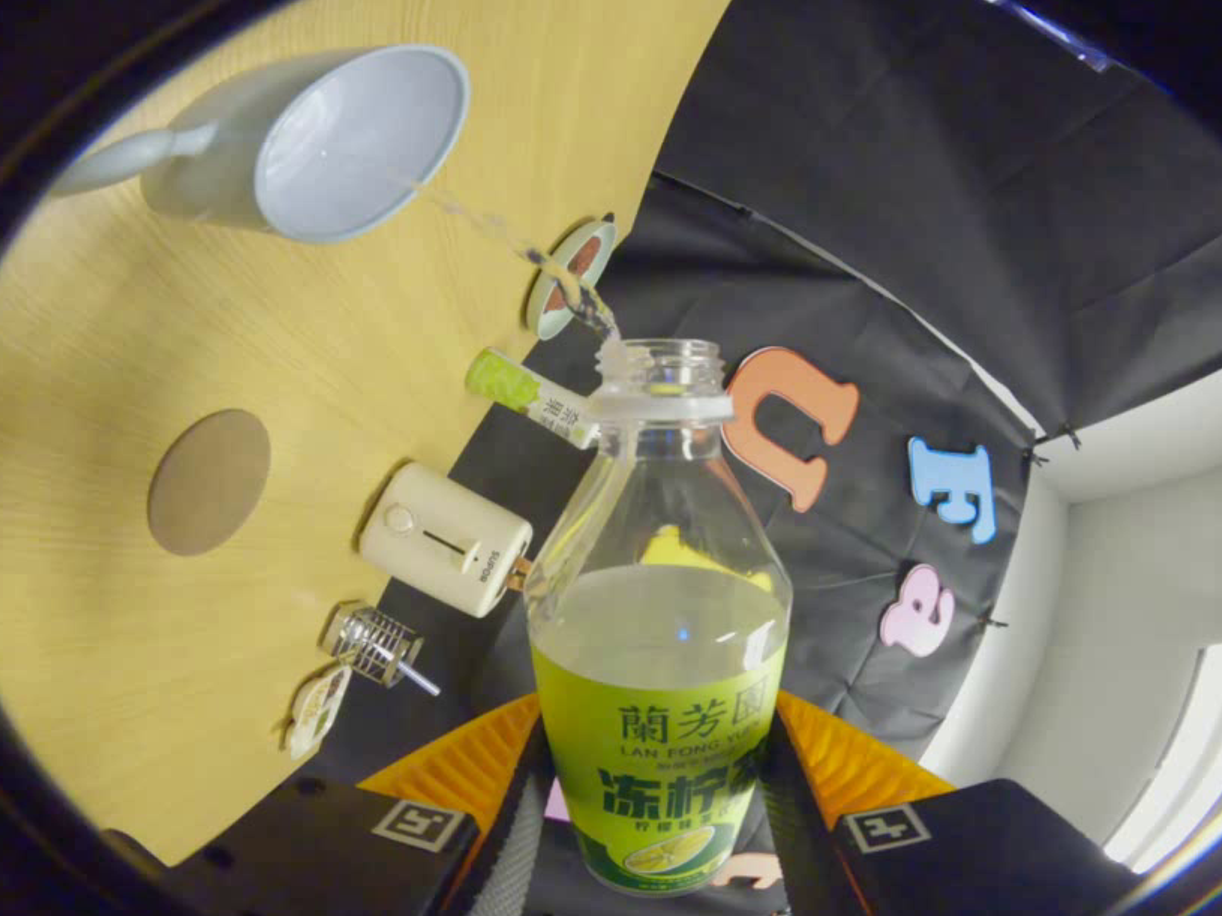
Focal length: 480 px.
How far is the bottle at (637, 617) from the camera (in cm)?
10.7
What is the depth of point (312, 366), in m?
0.297
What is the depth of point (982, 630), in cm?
108.9
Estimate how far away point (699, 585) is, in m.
0.098
